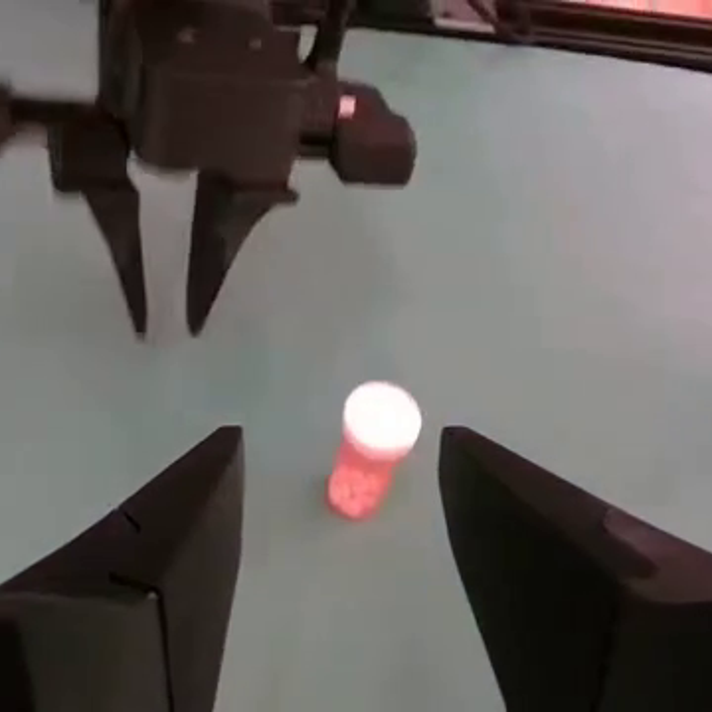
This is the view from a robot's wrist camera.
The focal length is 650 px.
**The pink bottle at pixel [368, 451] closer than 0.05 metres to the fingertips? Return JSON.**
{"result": false}

